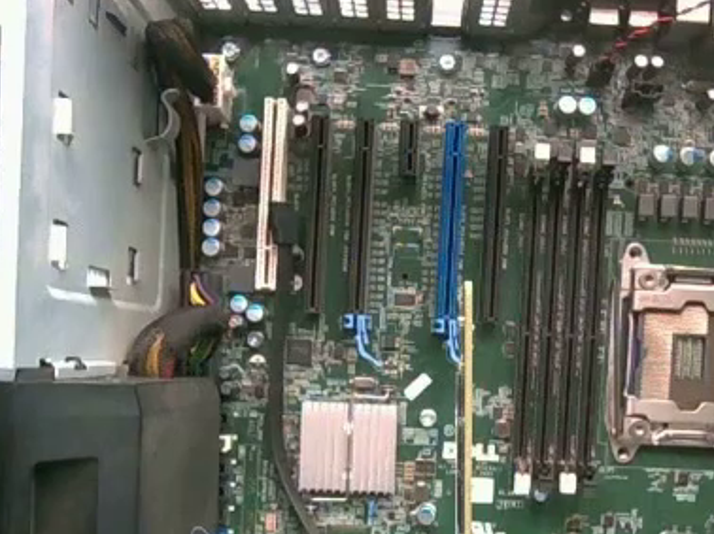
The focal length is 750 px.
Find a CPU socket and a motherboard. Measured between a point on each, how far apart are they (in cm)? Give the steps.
CPU socket: at (688, 327), depth ≈ 34.8 cm
Motherboard: at (622, 195), depth ≈ 34.8 cm
Difference across the image ≈ 6.9 cm
Depth difference = 34.8 − 34.8 = 0.0 cm
Distance = √(difference across the image² + depth difference²) = √(6.9² + 0.0²) = 6.9 cm
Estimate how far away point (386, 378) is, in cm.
34.9
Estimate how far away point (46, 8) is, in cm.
21.1
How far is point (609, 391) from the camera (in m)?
0.349
